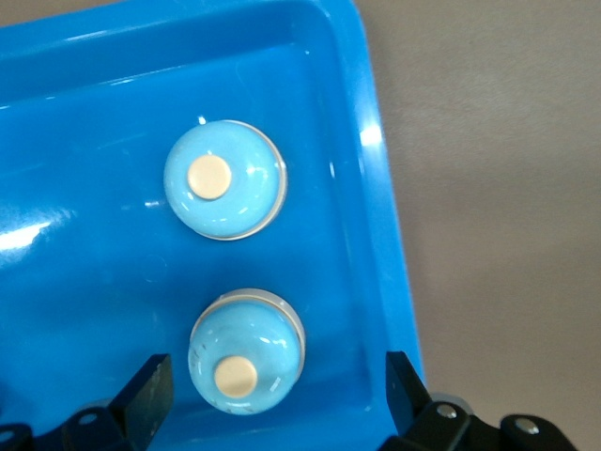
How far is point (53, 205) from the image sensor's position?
21.1cm

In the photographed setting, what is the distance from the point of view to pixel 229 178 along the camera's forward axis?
0.167 meters

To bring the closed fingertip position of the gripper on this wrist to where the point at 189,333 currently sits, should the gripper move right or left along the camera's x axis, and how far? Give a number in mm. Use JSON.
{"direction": "left", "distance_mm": 57}

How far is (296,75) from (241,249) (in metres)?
0.102

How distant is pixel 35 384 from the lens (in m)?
0.220

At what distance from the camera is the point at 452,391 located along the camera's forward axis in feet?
0.699

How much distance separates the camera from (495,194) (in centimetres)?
20.5

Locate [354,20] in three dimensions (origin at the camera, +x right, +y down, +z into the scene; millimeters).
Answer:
(24, -97, 169)

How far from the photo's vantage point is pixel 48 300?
0.215 metres

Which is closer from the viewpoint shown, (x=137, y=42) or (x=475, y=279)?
(x=137, y=42)

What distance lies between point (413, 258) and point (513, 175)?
0.073 meters

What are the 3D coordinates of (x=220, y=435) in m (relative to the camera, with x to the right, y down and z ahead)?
(-0.050, 0.126, 0.218)

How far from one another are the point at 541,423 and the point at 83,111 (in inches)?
9.78

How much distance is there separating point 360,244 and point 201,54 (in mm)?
134

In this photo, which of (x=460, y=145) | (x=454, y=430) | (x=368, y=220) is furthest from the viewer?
(x=460, y=145)

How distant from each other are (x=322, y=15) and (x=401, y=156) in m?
0.083

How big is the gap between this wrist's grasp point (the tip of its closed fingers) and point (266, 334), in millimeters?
20

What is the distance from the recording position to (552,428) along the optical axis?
0.310 ft

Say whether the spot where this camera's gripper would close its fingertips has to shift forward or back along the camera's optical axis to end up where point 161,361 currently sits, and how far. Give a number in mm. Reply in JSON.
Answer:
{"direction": "back", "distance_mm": 23}

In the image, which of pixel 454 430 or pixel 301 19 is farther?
pixel 301 19

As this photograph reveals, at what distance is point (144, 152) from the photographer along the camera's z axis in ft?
0.681

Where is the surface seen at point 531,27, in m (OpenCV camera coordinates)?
(0.126, -0.110, 0.198)

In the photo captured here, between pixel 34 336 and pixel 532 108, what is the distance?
32.0 centimetres

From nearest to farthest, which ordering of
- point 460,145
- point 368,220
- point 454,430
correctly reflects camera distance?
point 454,430
point 368,220
point 460,145

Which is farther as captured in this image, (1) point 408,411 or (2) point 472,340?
(2) point 472,340

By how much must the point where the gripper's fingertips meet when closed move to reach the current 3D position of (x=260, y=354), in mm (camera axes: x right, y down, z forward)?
(-10, 3, 14)

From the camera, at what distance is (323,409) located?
0.212 metres
